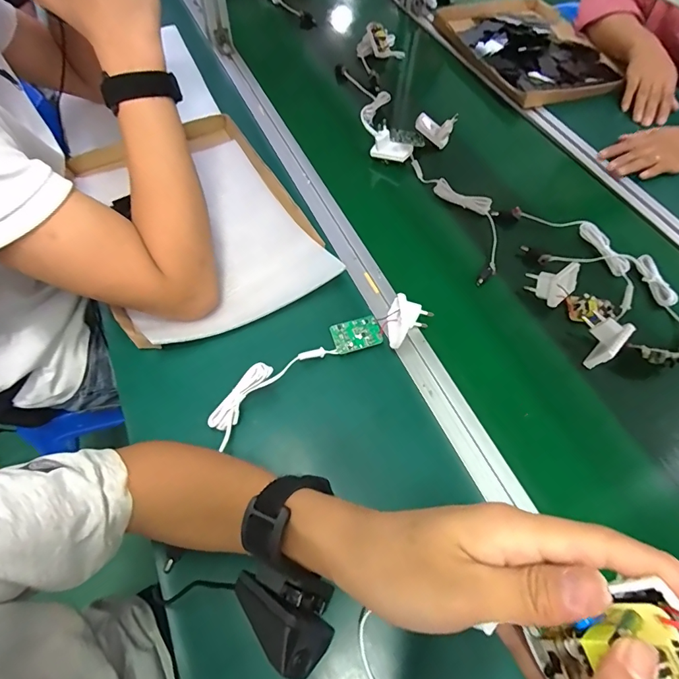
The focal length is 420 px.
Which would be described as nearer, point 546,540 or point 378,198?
point 546,540

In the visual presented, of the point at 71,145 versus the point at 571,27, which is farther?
the point at 571,27

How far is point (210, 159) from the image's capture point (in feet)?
2.113

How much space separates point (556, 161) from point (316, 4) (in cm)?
83.5

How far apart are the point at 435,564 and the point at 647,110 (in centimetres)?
89.9

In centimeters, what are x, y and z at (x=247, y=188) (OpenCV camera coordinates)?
(-12.8, -21.0, 58.5)

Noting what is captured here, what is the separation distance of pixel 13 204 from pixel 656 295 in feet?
2.283

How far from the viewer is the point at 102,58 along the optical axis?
1.260ft

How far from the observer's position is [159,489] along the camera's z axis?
302 millimetres

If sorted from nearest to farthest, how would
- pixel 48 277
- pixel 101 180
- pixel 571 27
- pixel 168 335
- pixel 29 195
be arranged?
pixel 29 195
pixel 48 277
pixel 168 335
pixel 101 180
pixel 571 27

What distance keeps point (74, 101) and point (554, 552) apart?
0.853 m

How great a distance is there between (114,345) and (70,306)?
185 millimetres

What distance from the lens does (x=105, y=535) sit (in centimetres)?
30.1

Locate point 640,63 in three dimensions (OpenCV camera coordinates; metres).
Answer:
(0.553, -0.507, 0.772)

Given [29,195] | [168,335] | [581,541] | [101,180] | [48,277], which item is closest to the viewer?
[581,541]

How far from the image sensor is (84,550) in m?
0.292

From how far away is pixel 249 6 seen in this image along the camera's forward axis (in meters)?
1.017

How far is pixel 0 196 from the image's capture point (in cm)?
33.3

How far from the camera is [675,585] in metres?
0.155

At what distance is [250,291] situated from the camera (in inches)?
20.27

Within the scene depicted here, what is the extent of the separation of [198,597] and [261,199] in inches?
18.41

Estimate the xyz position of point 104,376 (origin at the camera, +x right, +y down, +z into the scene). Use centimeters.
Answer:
(-35.8, 5.6, 63.9)

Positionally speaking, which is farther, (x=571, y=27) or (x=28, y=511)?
(x=571, y=27)
